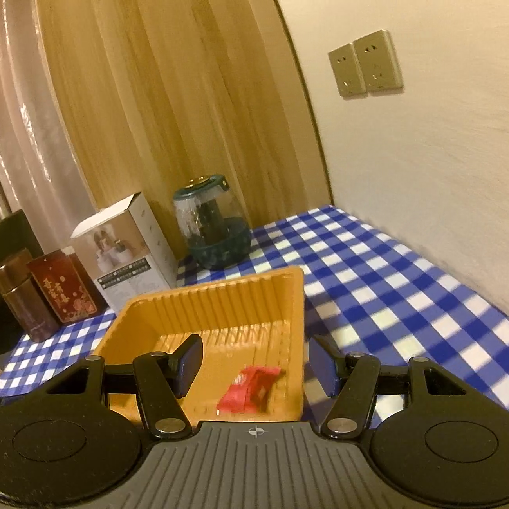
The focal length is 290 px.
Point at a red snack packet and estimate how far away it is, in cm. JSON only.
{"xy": [244, 396], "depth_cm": 26.7}
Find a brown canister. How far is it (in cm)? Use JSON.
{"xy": [22, 297], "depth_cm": 48.3}
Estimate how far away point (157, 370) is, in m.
0.083
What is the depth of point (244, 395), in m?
0.268
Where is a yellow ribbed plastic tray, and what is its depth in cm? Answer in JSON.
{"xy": [248, 320], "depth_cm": 39.8}
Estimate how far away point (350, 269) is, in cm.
43.9
